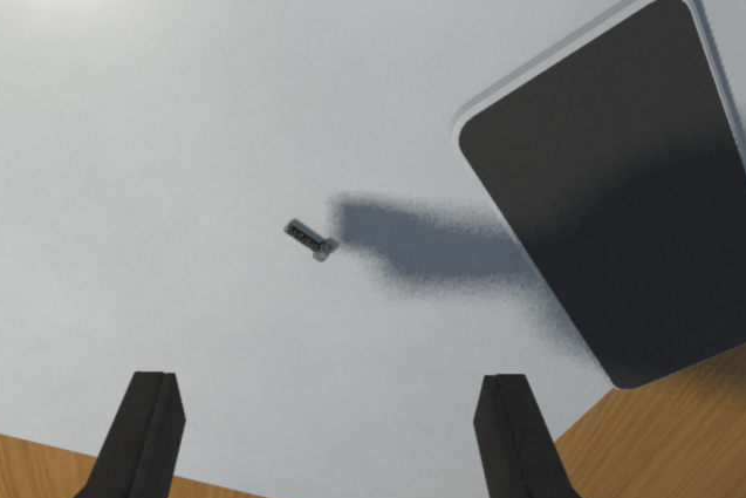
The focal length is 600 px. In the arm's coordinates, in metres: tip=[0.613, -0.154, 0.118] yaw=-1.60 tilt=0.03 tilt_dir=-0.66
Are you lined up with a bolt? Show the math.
Bolt: pixel (308, 241)
Going straight down, the gripper lands at: (327, 198)
Gap right in the image ≈ -0.007 m
Gap up in the image ≈ -0.015 m
Image right, in the arm's axes = (cos(yaw), sin(yaw)) = (cos(-1.60), sin(-1.60)) = (-0.029, -1.000)
Image up, in the arm's axes = (-sin(yaw), cos(yaw)) = (1.000, -0.029)
Move = gap right × image right + gap up × image up = -0.007 × (-0.029, -1.000) + (-0.015) × (1.000, -0.029) = (-0.015, 0.007) m
Target = tip + move = (0.613, -0.154) + (-0.015, 0.007) = (0.598, -0.147) m
Distance to move = √((-0.015)² + 0.007²) = 0.017 m
Lined up (within 0.02 m)? 0.017 < 0.02, so yes
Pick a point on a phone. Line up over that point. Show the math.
Phone: pixel (630, 192)
Going straight down, the gripper lands at: (327, 198)
Gap right in the image ≈ 0.100 m
Gap up in the image ≈ 0.006 m
Image right, in the arm's axes = (cos(yaw), sin(yaw)) = (cos(-1.60), sin(-1.60)) = (-0.029, -1.000)
Image up, in the arm's axes = (-sin(yaw), cos(yaw)) = (1.000, -0.029)
Move = gap right × image right + gap up × image up = 0.100 × (-0.029, -1.000) + 0.006 × (1.000, -0.029) = (0.003, -0.100) m
Target = tip + move = (0.613, -0.154) + (0.003, -0.100) = (0.616, -0.254) m
Distance to move = √(0.003² + (-0.100)²) = 0.100 m
Lined up before the move (within 0.02 m)? 0.100 ≥ 0.02, so no
